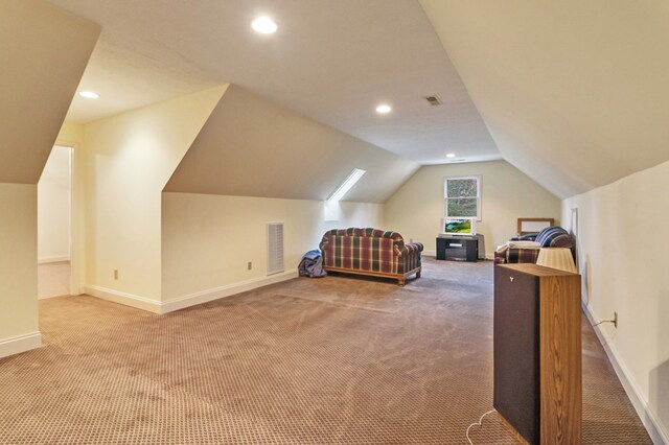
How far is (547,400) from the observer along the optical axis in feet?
4.66

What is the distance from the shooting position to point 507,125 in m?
3.28

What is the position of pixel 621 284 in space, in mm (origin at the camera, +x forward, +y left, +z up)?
(2266, -1912, -414)

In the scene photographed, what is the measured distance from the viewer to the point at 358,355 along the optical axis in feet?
8.64

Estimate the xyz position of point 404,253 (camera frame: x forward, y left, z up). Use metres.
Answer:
(5.12, -1.05, -0.46)

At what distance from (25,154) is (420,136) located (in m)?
4.66

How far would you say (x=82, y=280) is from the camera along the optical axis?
4512 mm

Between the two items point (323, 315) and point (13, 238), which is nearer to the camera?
point (13, 238)

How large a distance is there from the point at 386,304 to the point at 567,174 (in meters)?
2.43

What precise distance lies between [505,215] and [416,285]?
13.3 ft

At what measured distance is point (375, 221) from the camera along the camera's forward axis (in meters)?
8.94

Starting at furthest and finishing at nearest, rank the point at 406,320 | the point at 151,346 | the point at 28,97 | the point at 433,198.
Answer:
the point at 433,198
the point at 406,320
the point at 151,346
the point at 28,97

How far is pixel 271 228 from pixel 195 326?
2.20m

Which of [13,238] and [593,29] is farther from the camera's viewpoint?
[13,238]

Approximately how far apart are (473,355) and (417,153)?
4.83m

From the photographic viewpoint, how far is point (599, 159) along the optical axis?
221cm

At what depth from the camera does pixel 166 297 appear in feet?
12.3

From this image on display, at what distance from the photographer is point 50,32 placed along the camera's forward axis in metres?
2.11

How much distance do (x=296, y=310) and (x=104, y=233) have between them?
8.74 feet

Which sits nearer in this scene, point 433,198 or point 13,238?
point 13,238

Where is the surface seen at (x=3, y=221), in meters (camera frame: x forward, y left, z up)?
(2.62, 2.54, 0.00)

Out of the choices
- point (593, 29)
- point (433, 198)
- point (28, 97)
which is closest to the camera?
point (593, 29)

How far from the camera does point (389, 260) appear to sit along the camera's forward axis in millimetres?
5195
